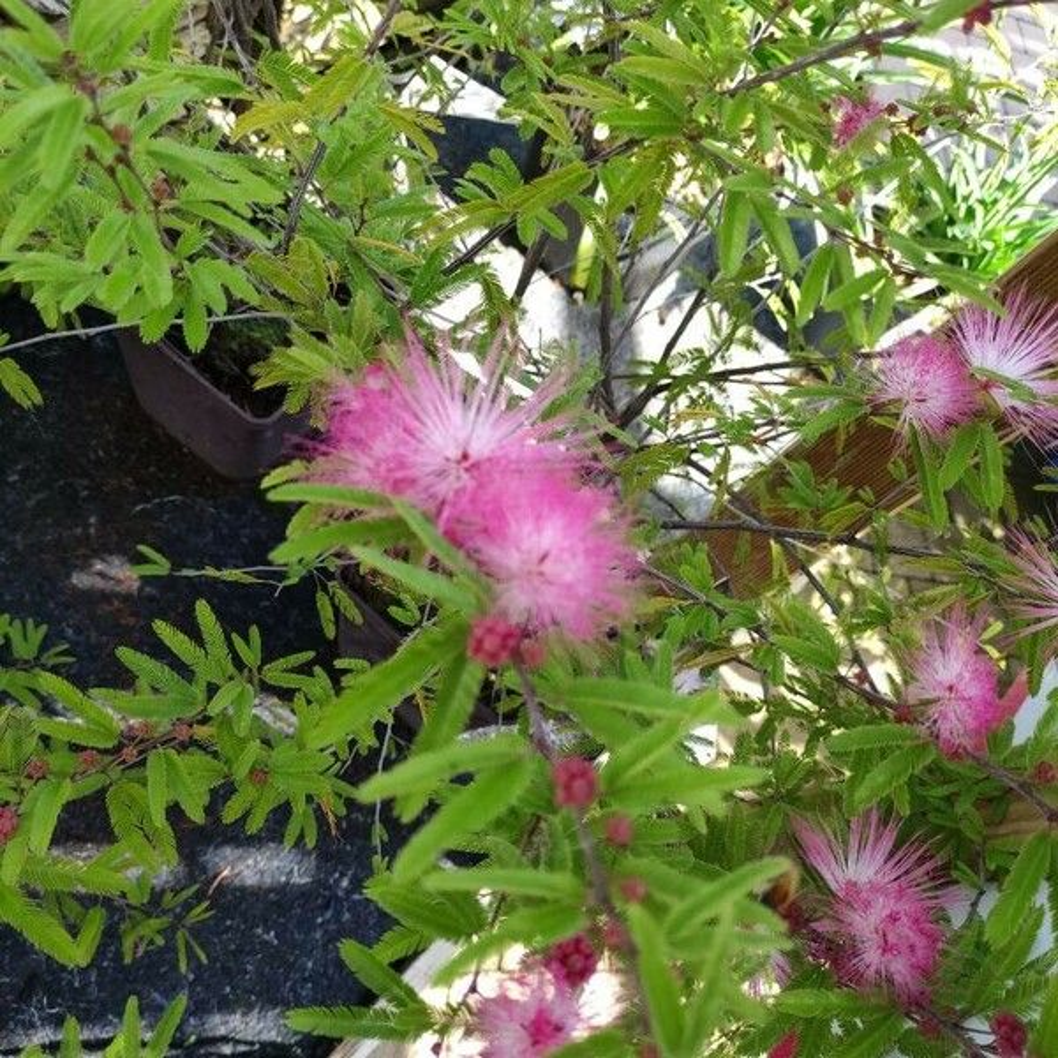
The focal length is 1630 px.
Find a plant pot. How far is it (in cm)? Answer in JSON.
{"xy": [203, 411], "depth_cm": 85.7}
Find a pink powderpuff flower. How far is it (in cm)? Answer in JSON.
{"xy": [441, 431], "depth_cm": 39.5}
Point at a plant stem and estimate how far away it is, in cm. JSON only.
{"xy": [582, 834], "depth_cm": 37.0}
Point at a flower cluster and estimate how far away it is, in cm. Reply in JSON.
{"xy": [489, 494], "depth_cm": 37.3}
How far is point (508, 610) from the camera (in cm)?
37.3
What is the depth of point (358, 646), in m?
0.828
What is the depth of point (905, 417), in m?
0.547
